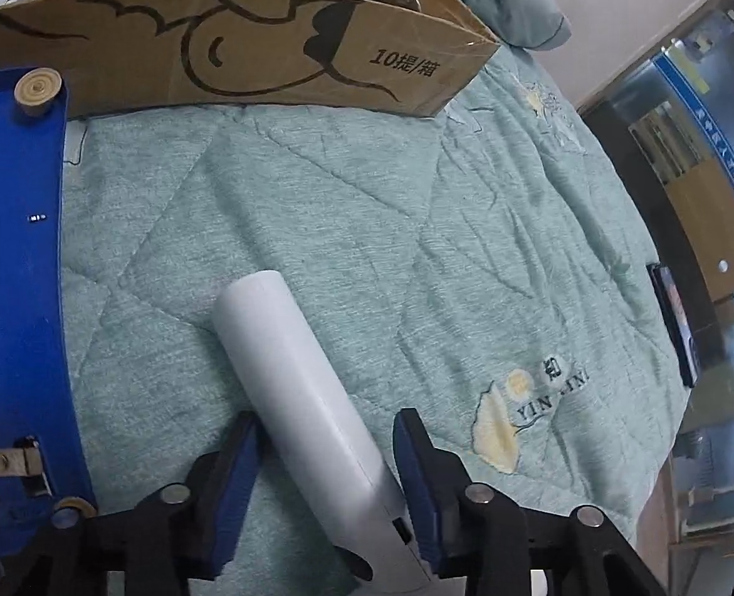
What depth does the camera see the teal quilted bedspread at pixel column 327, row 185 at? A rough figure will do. around 18 cm
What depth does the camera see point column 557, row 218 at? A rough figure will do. around 29 cm
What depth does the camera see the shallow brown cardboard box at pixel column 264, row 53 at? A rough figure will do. around 15 cm
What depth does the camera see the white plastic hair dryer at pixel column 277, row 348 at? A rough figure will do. around 12 cm
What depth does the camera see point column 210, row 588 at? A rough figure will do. around 10 cm
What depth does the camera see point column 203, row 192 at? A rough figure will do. around 15 cm
